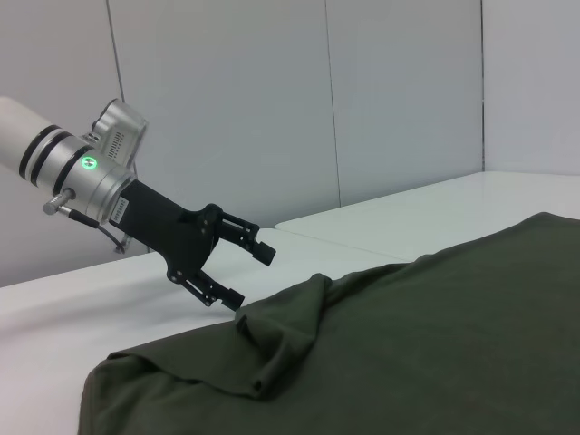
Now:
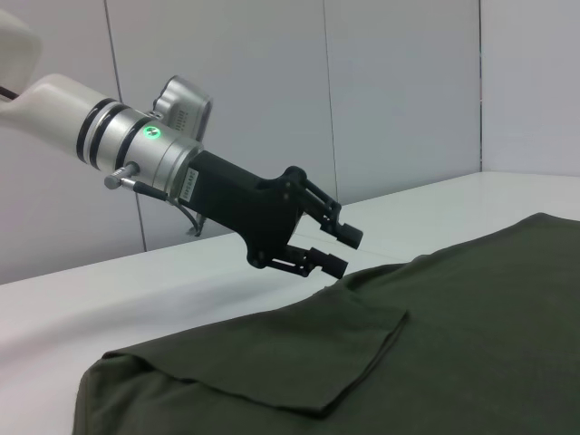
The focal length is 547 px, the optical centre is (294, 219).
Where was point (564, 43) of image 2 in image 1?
[565, 44]
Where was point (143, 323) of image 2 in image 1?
[147, 324]
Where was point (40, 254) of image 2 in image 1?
[43, 254]
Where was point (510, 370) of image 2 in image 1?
[515, 370]
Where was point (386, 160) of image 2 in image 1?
[388, 160]
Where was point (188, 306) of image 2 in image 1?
[191, 307]
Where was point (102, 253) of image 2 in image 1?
[105, 253]
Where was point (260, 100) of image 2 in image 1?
[262, 100]
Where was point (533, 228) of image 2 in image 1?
[535, 229]
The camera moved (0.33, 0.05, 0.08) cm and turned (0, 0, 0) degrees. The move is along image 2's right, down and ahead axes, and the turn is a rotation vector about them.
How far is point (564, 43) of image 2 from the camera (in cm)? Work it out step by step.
In image 1: (565, 44)
Lens distortion: small
With the camera's turn undone = (565, 44) rotated by (0, 0, 0) degrees = (565, 44)
Disparity in x = 565 - 564 = 1 px, too small to triangulate
Estimated depth: about 104.4 cm
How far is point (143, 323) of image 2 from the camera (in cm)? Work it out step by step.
In image 1: (147, 324)
Lens distortion: small
With the camera's turn undone = (147, 324) rotated by (0, 0, 0) degrees = (147, 324)
Disparity in x = 147 - 143 = 4 px, too small to triangulate
Estimated depth: about 56.2 cm
